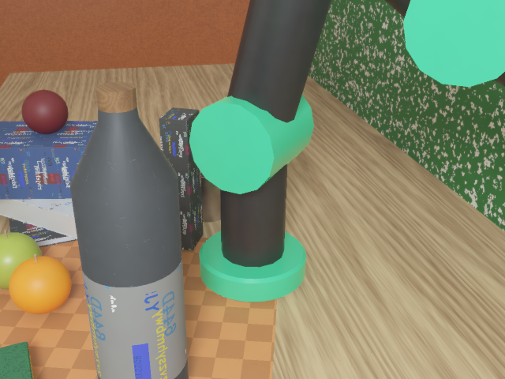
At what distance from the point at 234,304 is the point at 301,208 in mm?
280

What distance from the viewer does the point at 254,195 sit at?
66.4 centimetres

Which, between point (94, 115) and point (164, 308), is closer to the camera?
point (164, 308)

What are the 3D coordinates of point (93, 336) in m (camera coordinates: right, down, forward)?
(-0.144, 0.133, 0.507)

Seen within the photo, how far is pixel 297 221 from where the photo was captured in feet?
2.92

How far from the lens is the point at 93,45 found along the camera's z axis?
3.03 meters

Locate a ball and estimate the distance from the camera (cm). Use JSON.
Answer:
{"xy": [44, 111], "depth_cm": 82.1}

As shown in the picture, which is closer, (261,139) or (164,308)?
(164,308)

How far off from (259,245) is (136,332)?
0.24 m

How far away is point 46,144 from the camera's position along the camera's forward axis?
0.82m

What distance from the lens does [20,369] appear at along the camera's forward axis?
553mm

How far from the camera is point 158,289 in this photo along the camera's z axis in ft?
1.56

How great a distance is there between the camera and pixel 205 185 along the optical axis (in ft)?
2.77

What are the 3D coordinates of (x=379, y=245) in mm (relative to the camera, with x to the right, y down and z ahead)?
(187, 82, 826)

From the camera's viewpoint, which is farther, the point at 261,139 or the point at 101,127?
the point at 261,139

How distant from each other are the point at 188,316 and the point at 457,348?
1.018 feet

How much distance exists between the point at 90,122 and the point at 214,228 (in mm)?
269

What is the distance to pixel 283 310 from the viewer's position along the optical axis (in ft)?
2.25
